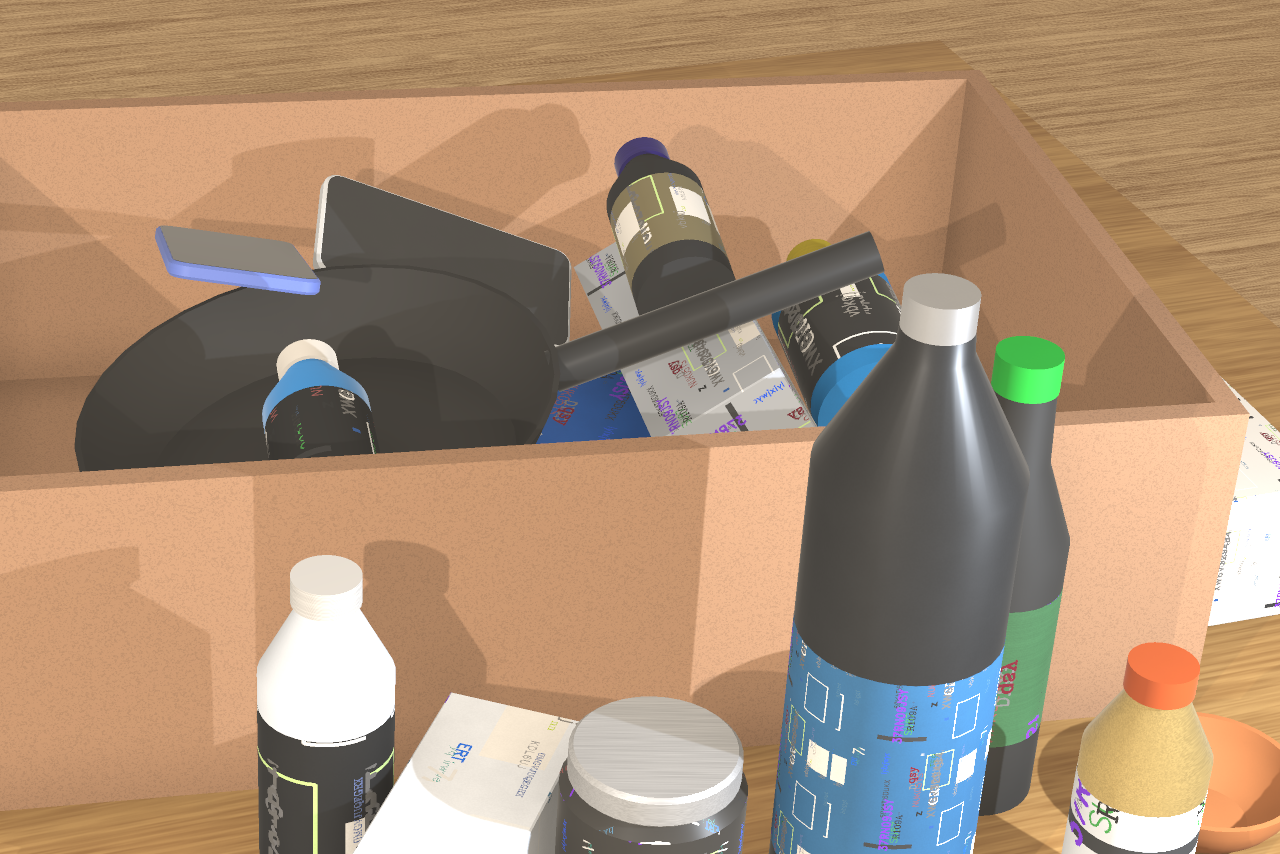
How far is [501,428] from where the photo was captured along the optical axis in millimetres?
1382

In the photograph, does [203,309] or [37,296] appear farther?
[37,296]

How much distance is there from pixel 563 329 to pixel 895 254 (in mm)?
246

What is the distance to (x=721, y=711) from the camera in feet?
4.274

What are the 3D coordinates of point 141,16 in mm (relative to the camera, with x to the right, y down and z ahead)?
(-722, -594, 3979)

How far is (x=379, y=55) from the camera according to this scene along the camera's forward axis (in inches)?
153.82

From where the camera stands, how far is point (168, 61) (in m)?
3.846

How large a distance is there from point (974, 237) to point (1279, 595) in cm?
29.5

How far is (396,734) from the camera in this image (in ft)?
4.163

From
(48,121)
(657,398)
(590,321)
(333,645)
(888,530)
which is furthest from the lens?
(590,321)

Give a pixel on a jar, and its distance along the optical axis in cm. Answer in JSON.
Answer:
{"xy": [652, 782], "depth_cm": 112.9}

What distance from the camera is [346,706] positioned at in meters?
1.140

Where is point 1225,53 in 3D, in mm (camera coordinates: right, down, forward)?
(873, -557, 4098)

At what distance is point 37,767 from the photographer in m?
1.236

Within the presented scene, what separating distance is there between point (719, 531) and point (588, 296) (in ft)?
0.960

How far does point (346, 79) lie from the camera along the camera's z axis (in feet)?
12.560

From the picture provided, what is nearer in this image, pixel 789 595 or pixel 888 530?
pixel 888 530

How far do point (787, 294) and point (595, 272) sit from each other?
0.196 meters
